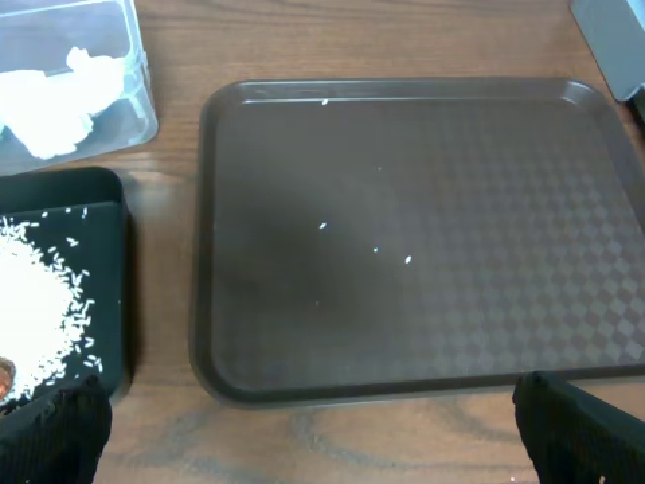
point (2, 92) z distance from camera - 31.9 centimeters.
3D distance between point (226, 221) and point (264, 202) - 3.6 centimeters.
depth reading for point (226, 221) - 37.0 centimeters.
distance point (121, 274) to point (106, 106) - 14.2 centimeters.
